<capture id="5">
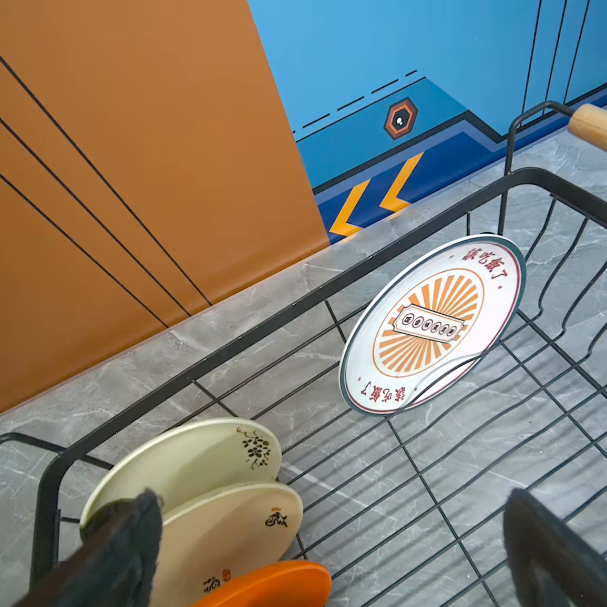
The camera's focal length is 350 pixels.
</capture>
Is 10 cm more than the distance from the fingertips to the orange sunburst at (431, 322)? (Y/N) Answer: N
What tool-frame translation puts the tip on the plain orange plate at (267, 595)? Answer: left: 3.9 cm, then down: 15.9 cm, then forward: 6.1 cm
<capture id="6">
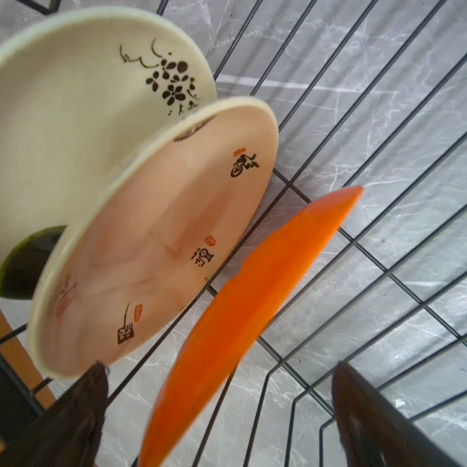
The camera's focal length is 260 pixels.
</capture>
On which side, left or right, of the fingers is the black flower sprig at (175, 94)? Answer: left
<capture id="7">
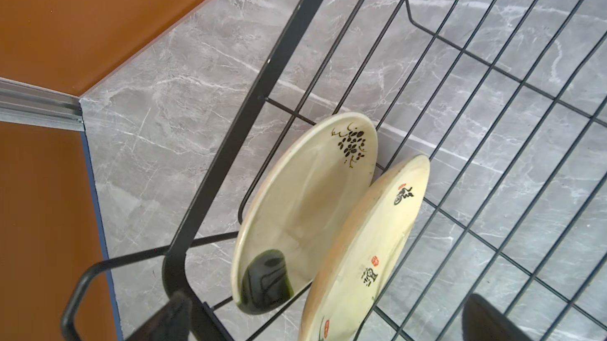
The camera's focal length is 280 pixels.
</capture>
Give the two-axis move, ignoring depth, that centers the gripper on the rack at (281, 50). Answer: left: 2.2 cm, then up: 6.6 cm
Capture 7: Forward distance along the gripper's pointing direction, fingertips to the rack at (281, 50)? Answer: 9.4 cm
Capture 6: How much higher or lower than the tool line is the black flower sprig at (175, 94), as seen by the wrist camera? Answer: up: 8.5 cm
